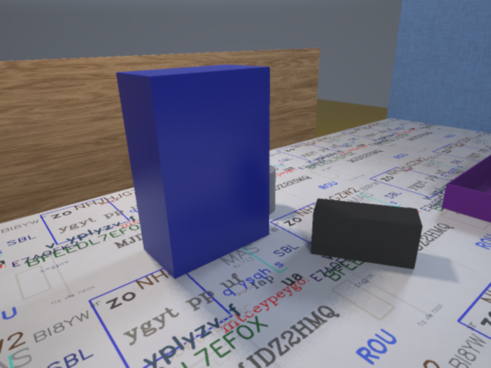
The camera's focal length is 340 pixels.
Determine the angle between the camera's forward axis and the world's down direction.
About 68°

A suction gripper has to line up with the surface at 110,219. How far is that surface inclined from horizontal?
About 0°

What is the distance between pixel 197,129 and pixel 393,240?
About 8.9 in

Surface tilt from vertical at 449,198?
About 0°

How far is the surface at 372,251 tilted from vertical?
About 0°

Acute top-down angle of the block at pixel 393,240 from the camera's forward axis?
About 72°

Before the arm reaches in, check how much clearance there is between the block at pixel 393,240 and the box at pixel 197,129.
About 2.2 in

